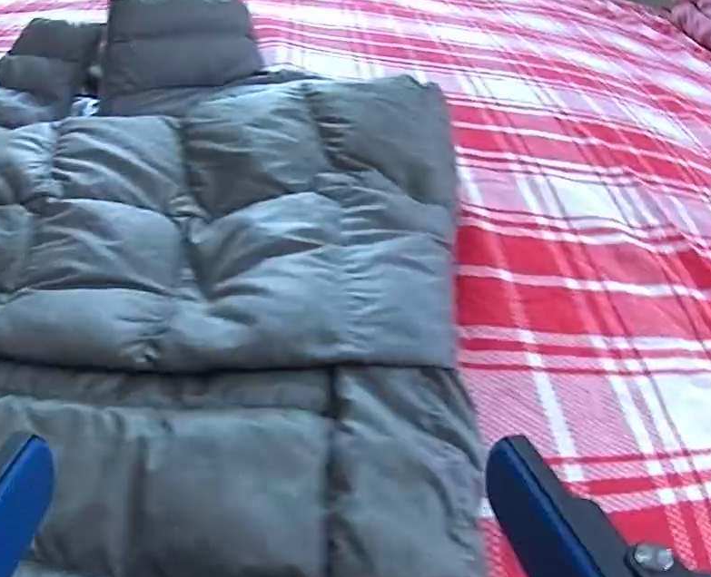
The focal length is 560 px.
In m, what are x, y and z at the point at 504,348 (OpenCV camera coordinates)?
(0.063, 0.025, 0.229)

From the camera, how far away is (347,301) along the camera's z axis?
19.4 centimetres

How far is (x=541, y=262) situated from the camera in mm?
277

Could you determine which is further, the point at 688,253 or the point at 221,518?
the point at 688,253

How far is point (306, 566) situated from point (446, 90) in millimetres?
394

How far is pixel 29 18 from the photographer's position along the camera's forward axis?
52.4 cm

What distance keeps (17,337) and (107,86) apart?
0.203m

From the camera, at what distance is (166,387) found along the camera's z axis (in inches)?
6.68

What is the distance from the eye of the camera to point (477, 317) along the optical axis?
0.791 ft

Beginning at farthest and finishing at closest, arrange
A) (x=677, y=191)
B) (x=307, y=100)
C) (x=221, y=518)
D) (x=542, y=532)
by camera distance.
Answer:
1. (x=677, y=191)
2. (x=307, y=100)
3. (x=221, y=518)
4. (x=542, y=532)

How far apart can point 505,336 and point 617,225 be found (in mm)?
139

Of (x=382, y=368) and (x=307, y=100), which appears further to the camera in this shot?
(x=307, y=100)

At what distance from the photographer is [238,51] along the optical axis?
1.121 feet

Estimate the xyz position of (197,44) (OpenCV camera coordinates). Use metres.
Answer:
(-0.097, -0.158, 0.325)

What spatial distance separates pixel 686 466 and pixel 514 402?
0.263 feet

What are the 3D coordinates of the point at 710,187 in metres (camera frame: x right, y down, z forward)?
(0.291, -0.078, 0.380)

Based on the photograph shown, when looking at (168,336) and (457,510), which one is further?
(168,336)

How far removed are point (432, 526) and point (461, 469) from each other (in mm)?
21

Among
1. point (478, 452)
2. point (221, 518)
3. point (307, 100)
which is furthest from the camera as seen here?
point (307, 100)

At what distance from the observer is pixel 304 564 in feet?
0.428

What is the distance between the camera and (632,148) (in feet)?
1.327

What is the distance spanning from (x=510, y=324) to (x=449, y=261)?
1.69 inches

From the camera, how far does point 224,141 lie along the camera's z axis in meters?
0.255
